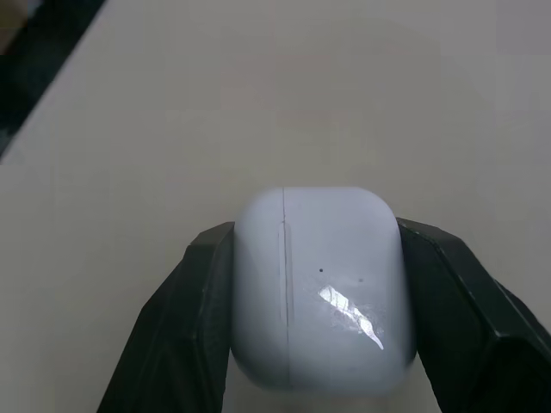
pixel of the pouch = Not in view
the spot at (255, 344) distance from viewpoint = 7.3 centimeters
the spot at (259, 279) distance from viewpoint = 7.8 centimeters
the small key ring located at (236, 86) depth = Not in the image
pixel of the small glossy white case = (321, 284)
